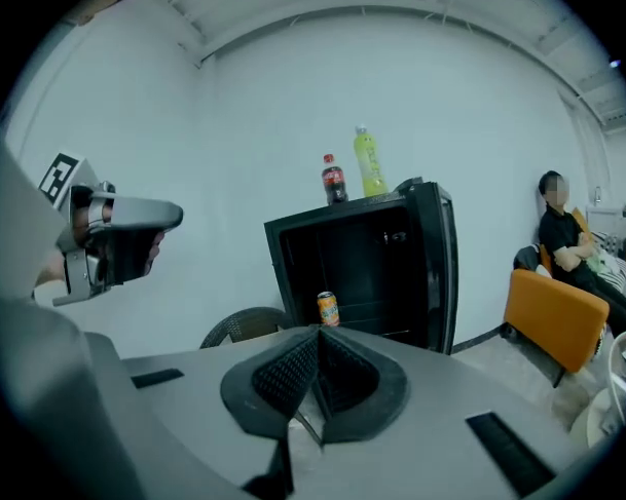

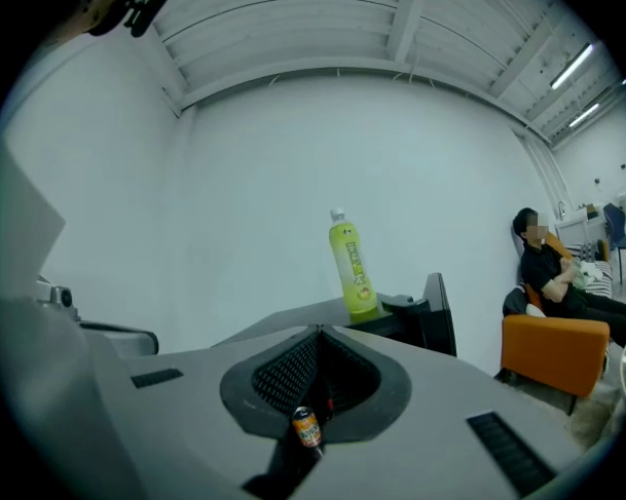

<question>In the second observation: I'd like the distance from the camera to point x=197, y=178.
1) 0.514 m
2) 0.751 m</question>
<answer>2)</answer>
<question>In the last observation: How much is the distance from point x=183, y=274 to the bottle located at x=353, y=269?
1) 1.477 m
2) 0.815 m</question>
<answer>2)</answer>
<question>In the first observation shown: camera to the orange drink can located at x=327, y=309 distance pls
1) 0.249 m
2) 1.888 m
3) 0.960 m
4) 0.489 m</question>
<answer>4)</answer>
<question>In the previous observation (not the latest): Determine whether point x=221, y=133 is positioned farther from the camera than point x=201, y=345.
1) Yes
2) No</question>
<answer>1)</answer>
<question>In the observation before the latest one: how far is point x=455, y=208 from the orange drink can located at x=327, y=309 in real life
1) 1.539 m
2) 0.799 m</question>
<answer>2)</answer>
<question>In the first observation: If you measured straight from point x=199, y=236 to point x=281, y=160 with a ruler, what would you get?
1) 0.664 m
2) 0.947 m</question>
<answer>1)</answer>
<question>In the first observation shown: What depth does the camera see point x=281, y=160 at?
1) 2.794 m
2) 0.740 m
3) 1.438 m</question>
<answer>2)</answer>
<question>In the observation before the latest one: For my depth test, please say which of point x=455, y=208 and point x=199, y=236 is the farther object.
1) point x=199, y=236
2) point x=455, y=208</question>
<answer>1)</answer>
